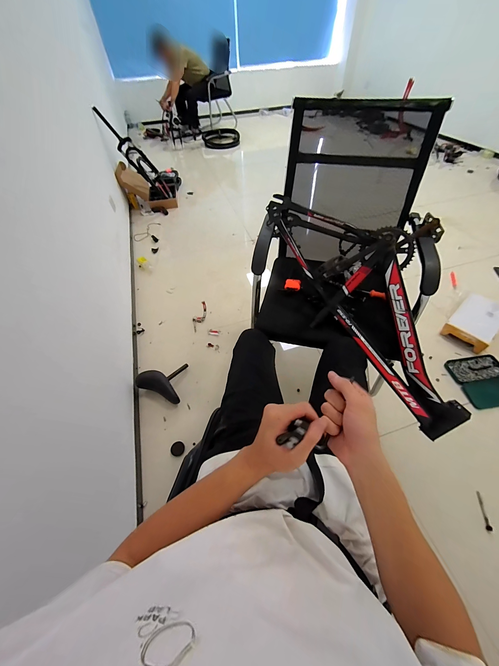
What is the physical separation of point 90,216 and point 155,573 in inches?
64.85

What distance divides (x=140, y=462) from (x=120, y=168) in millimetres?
2379

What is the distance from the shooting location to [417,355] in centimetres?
69.5

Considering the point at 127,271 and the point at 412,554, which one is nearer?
the point at 412,554

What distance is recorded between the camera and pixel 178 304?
5.039 ft

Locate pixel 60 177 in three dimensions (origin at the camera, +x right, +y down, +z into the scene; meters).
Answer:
(-1.016, -0.837, 1.342)

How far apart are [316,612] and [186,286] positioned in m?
1.579

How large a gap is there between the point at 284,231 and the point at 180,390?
0.837 meters

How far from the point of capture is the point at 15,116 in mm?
1108

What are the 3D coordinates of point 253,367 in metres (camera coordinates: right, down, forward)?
(0.012, 0.093, 0.684)

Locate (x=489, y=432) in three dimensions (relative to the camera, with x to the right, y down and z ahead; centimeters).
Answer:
(95.8, 39.7, 99.7)

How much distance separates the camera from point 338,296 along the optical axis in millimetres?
789

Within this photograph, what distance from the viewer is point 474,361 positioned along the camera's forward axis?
1203 mm

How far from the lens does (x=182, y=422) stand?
3.584 feet

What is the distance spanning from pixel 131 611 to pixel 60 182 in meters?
1.740

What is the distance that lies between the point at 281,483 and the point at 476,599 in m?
0.975

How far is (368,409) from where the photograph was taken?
1.083 feet

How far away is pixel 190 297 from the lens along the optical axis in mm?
1570

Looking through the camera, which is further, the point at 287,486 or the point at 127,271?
the point at 127,271

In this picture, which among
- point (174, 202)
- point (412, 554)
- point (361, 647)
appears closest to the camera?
point (361, 647)

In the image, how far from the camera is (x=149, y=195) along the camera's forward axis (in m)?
2.285

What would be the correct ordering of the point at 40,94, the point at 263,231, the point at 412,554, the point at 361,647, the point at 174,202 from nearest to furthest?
the point at 361,647 < the point at 412,554 < the point at 263,231 < the point at 40,94 < the point at 174,202

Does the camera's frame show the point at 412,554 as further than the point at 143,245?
No
